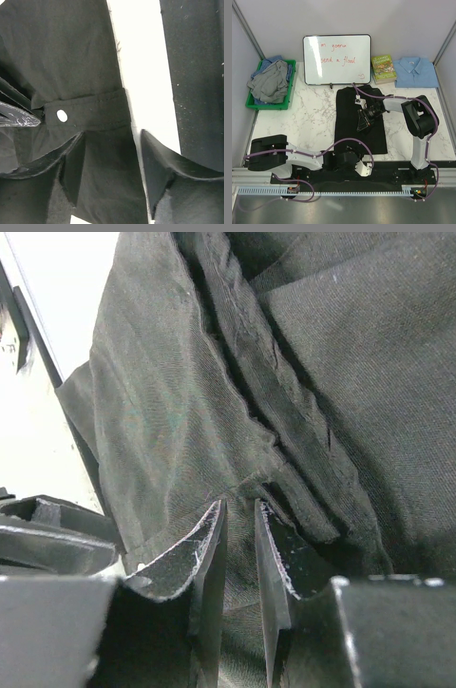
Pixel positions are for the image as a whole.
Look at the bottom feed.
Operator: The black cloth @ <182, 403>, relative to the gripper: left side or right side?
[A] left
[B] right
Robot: [A] left
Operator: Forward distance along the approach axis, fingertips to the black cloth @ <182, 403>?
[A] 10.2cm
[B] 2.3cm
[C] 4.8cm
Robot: [C] 4.8cm
